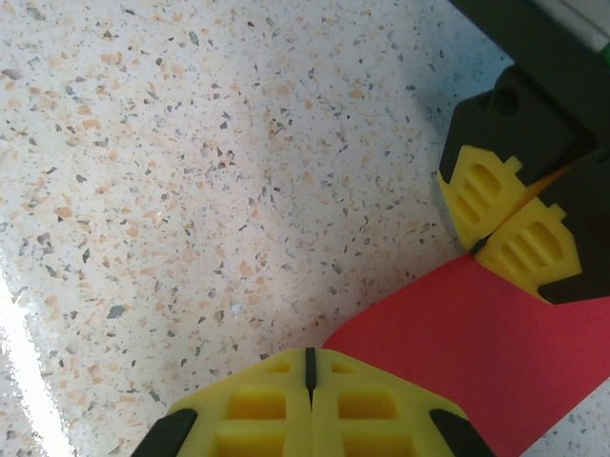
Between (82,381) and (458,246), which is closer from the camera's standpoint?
(82,381)

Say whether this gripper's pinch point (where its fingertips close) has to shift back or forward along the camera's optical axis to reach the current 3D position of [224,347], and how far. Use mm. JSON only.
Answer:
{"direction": "forward", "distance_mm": 28}

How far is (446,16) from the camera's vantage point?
154 mm

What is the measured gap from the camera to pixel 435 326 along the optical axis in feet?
0.455

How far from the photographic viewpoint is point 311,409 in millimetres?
63

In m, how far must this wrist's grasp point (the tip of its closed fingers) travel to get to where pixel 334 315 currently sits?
0.042

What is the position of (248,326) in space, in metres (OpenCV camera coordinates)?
(-0.019, 0.031, 0.124)

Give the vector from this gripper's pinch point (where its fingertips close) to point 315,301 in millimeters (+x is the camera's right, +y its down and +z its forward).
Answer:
(2, -10, 39)

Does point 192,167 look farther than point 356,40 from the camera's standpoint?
No

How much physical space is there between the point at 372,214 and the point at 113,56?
10.0cm

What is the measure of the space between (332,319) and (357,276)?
18mm

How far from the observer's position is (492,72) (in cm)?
16.1

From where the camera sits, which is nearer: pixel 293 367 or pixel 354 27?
pixel 293 367

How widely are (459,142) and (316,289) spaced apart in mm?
67

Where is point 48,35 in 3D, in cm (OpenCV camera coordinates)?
(-7.5, -5.7, 10.7)

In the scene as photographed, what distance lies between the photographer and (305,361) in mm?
82

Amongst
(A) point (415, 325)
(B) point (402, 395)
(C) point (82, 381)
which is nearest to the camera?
(B) point (402, 395)

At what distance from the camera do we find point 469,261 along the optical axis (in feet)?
0.478

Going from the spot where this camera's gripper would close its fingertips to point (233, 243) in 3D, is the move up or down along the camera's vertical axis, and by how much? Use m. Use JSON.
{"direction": "up", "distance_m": 0.031}

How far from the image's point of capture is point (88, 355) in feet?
0.355

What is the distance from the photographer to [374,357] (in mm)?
132

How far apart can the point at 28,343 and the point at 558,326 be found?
19.1 cm

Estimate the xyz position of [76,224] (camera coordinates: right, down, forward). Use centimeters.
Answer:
(-6.7, -0.2, 10.8)

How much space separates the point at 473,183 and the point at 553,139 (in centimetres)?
3.3

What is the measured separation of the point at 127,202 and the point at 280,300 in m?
0.058

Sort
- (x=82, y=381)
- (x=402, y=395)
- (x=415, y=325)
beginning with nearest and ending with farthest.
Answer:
1. (x=402, y=395)
2. (x=82, y=381)
3. (x=415, y=325)

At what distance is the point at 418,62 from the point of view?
0.488 ft
